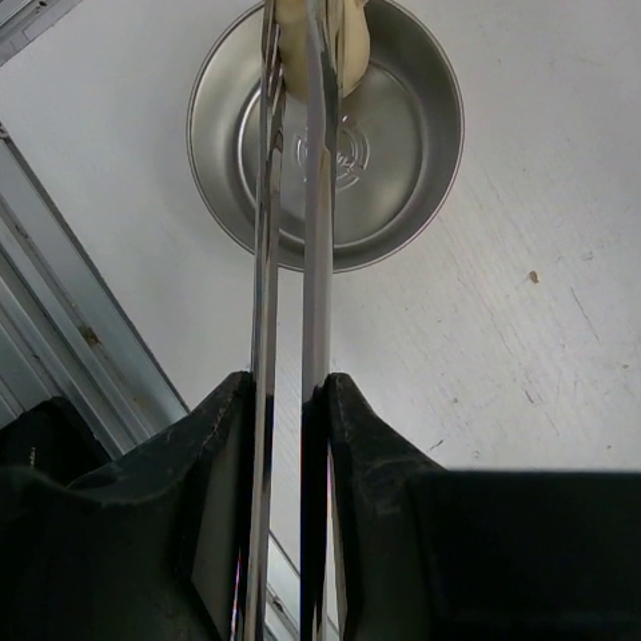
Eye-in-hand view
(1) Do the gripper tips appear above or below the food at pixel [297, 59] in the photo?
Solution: Below.
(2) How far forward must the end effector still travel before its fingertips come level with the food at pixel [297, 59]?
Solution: 0.074 m.
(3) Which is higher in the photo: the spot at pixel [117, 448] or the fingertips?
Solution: The fingertips.
